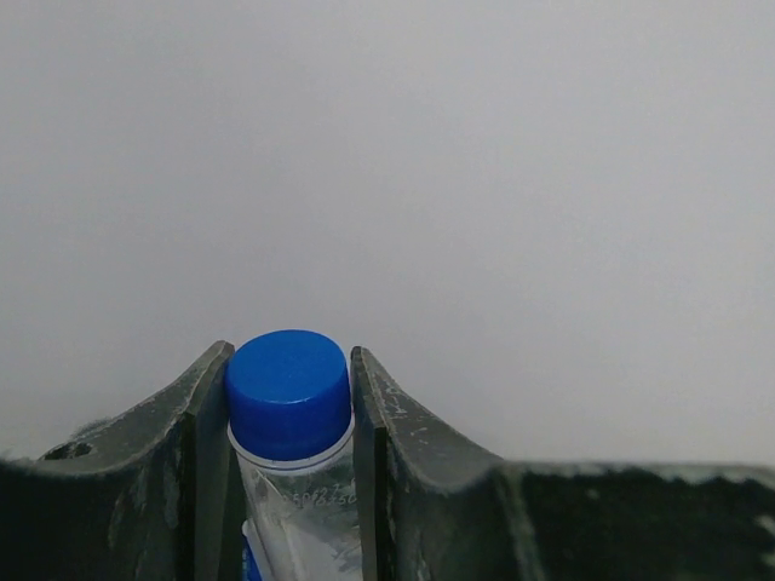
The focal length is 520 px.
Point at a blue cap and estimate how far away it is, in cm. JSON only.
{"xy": [288, 396], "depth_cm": 11.5}
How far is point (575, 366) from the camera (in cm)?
37.8
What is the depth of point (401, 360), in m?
0.34
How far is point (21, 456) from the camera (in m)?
0.30
